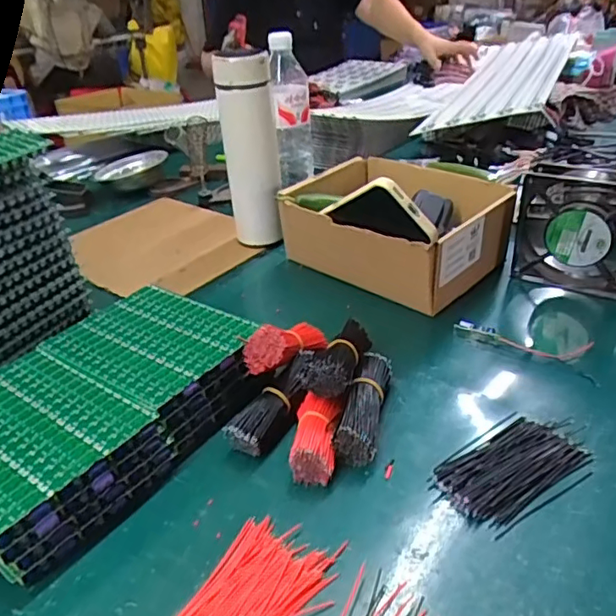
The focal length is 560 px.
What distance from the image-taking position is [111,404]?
1.314 ft

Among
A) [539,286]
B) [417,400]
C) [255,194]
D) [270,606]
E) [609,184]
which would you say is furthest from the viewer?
[255,194]

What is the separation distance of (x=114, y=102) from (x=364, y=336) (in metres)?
2.41

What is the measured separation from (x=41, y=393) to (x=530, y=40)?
1564 mm

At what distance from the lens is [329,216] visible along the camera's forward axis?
23.11 inches

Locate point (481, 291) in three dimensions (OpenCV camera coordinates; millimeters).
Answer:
(187, -18, 604)

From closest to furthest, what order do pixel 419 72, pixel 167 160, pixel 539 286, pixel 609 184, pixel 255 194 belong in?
pixel 609 184 → pixel 539 286 → pixel 255 194 → pixel 167 160 → pixel 419 72

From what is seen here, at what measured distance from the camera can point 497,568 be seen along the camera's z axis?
330mm

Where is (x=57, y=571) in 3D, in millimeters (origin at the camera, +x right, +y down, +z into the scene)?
(-155, 163, 347)

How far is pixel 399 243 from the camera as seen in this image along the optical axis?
539 mm

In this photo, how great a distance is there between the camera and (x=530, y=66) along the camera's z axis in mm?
1468

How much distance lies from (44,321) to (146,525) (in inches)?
9.84

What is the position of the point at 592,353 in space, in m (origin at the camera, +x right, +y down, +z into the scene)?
(0.252, 0.040, 0.498)

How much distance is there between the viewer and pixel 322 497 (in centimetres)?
38.6

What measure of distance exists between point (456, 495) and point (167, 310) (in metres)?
0.29

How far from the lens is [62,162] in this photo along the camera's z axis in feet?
3.47

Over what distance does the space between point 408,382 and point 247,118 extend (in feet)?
1.11

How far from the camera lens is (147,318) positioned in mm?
500

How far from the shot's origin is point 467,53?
1415 millimetres

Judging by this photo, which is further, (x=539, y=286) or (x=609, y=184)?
(x=539, y=286)

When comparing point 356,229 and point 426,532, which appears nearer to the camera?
point 426,532

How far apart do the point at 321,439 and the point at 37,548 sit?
19.0 centimetres

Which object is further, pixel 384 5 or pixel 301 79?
pixel 384 5
